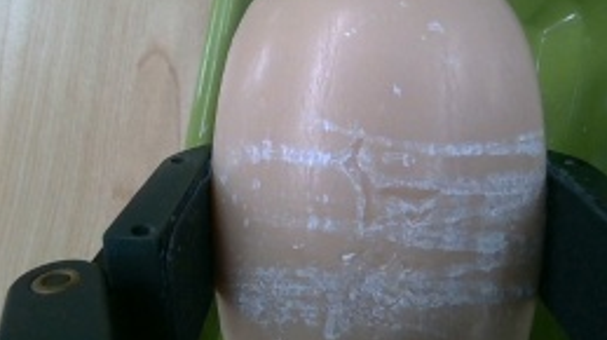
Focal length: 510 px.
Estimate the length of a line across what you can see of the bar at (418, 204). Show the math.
Real span ≈ 5.2 cm
Edges: (214, 204), (542, 204)
Span in pixels = 542 - 214 = 328 px
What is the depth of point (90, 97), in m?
0.153
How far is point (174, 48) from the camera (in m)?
0.149
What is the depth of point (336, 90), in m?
0.073
